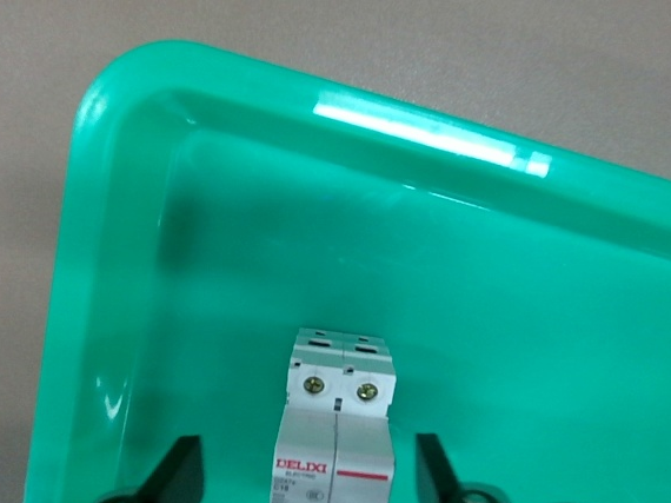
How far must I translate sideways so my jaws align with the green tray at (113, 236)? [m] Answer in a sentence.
In the left-right direction, the green tray at (113, 236) is displaced from the claw by 0.068 m to the left.
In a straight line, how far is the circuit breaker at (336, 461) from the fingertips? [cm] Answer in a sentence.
Right now, the circuit breaker at (336, 461) is 3.3 cm from the gripper tips.
